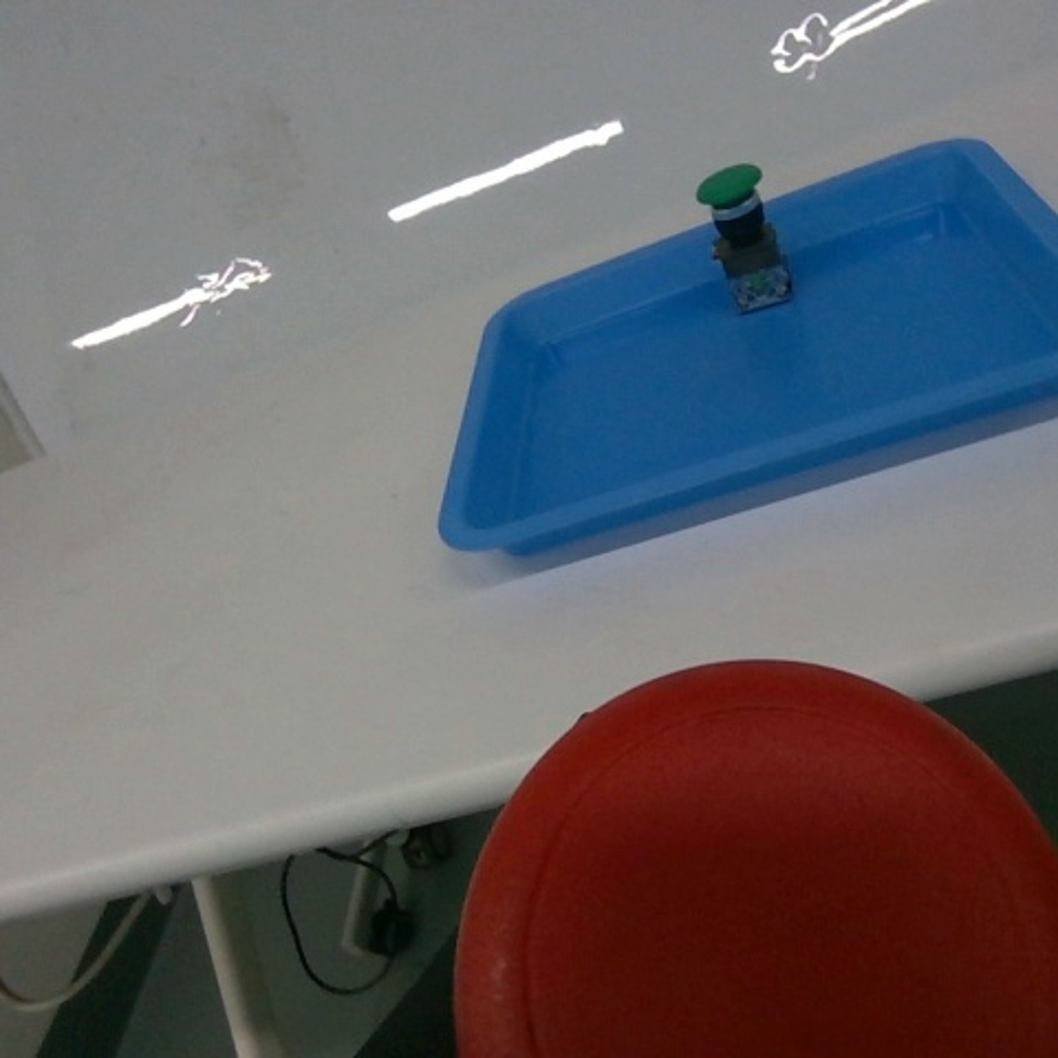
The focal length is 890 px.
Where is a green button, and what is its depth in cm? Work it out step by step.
Pixel: (730, 186)
Edge pixels: (699, 202), (760, 172)
Size in the image = √((760 - 699)² + (202 - 172)²) = 68 px
Real size ≈ 3.7 cm
Depth = focal length × real size / size in the image = 890 × 3.7 / 68 = 48.4 cm
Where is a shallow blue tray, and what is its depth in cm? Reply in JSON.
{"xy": [638, 347], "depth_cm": 55.3}
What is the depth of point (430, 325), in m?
0.719
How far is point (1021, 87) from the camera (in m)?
0.639
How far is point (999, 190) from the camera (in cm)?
47.7
